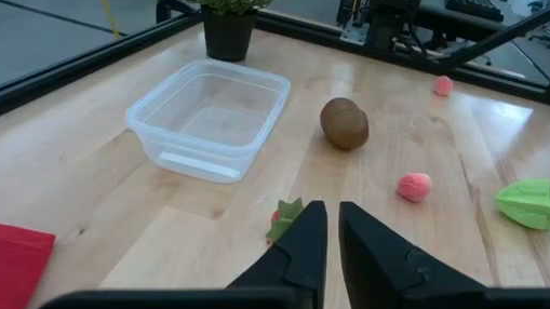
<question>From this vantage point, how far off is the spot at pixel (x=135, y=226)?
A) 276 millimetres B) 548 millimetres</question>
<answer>A</answer>
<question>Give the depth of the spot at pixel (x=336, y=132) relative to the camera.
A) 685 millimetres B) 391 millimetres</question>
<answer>B</answer>
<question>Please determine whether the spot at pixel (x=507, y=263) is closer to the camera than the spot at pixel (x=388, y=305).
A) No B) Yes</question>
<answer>A</answer>
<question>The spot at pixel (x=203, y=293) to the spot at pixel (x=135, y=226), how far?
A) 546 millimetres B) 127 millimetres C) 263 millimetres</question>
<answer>C</answer>
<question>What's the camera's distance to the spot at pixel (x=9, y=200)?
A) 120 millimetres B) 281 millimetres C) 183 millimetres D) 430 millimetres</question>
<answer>B</answer>
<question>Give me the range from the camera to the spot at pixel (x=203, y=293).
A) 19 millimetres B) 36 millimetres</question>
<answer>B</answer>
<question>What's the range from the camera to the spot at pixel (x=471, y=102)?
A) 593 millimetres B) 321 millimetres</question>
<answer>A</answer>
